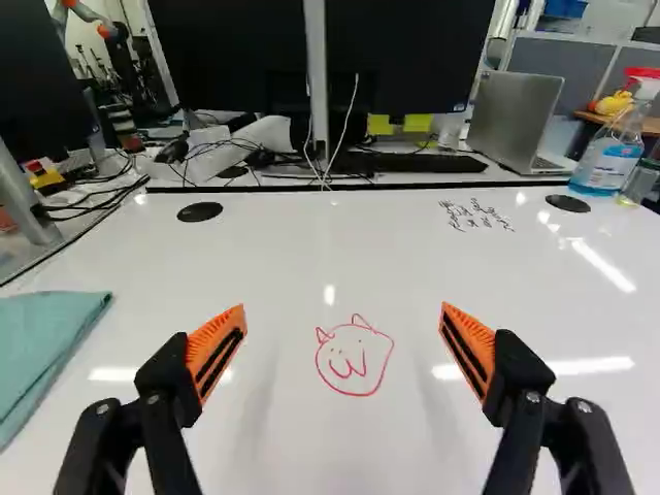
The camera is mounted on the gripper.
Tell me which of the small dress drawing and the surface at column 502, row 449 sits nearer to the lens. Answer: Not in the image
What's the distance to the surface at column 484, row 299 from the camera position? (in mm) Digits only. Answer: 336
In this picture, how far from the camera is the red cat-face drawing? (in mm) Digits only. Answer: 270
